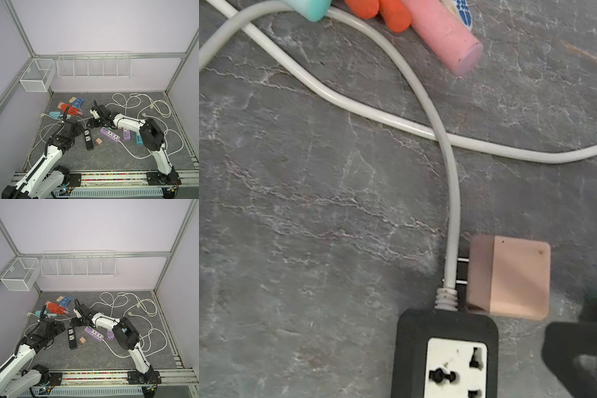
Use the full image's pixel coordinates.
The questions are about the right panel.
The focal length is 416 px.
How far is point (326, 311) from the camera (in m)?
0.23
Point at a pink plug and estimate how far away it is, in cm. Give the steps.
Location: (511, 277)
Opposite edges: (467, 273), (549, 280)
Size in the image = sqrt((549 - 467)**2 + (280 - 273)**2) = 82 px
Real size ~ 4.7 cm
Distance = focal length * real size / size in the image = 416 * 4.7 / 82 = 23.8 cm
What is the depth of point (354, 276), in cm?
24.2
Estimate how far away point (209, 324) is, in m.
0.21
